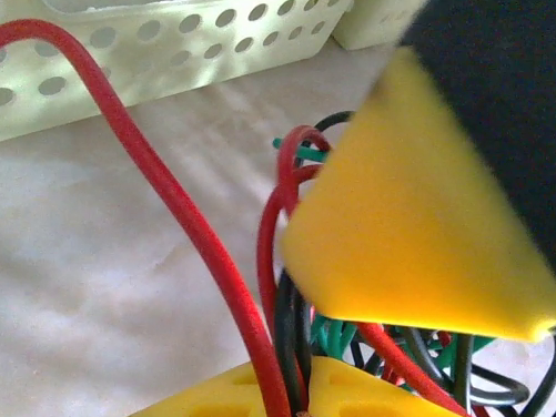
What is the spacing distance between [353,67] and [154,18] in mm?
131

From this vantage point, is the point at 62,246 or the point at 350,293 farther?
the point at 62,246

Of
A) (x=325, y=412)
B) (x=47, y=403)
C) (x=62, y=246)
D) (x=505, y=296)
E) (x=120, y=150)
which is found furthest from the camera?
(x=120, y=150)

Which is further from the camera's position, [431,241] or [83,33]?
[83,33]

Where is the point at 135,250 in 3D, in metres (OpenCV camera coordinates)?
(-0.046, 0.014, 0.142)

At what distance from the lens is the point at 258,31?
171 millimetres

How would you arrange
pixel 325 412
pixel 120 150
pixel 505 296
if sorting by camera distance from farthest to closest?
pixel 120 150
pixel 325 412
pixel 505 296

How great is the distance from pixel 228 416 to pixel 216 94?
5.71 inches

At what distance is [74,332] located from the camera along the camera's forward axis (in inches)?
4.85

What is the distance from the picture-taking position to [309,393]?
7.4 cm

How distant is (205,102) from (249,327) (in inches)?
5.68

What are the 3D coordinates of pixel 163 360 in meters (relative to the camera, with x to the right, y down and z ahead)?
(-0.033, 0.045, 0.127)

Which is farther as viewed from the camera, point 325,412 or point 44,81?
point 44,81

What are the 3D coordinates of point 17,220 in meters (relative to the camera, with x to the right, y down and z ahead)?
(-0.079, 0.004, 0.133)

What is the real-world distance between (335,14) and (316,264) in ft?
0.543

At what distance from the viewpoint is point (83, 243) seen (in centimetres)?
13.7

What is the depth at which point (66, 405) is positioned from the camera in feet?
0.372

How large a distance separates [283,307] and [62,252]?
3.48 inches

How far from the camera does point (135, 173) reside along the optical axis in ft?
0.511

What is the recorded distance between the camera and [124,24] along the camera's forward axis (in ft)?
0.415

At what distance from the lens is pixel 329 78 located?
0.730ft

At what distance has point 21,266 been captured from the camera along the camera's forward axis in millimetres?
127

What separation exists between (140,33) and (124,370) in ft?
0.325
